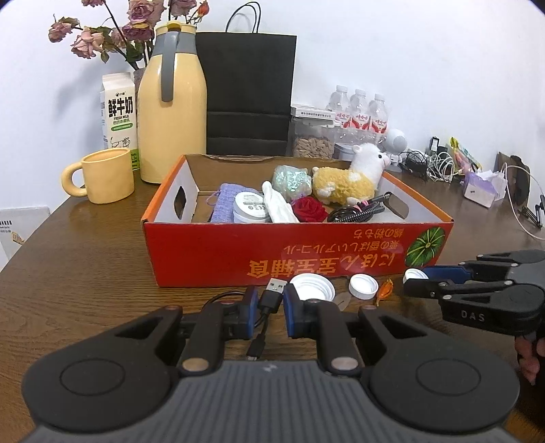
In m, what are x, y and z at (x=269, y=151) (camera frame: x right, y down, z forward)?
(-0.002, -0.182, 0.592)

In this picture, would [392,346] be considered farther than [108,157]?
No

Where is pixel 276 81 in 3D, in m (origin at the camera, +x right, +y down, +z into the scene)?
(0.012, -0.333, 0.514)

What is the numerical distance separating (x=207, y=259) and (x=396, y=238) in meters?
0.182

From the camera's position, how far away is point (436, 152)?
723mm

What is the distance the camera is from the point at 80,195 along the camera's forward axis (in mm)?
367

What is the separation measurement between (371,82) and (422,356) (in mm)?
800

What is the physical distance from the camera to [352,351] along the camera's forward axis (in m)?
0.065

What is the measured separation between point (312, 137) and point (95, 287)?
0.542 metres

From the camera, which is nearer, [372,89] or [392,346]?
[392,346]

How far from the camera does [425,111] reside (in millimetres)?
699

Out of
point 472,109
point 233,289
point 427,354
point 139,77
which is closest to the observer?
point 427,354

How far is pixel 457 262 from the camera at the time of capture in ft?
0.983

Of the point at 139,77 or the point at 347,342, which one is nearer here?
the point at 347,342

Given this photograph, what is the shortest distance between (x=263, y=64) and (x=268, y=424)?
611 mm

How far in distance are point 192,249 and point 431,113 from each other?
90.8 centimetres

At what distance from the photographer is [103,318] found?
0.589ft

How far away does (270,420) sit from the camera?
4.1cm

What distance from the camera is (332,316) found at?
0.293 feet

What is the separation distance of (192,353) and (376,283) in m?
0.220

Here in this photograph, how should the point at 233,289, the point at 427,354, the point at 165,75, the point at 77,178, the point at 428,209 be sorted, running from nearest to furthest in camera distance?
the point at 427,354, the point at 233,289, the point at 428,209, the point at 165,75, the point at 77,178

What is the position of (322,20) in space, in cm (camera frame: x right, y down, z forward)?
(14.4, -58.4, 52.9)

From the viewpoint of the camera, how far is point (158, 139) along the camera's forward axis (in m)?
0.406
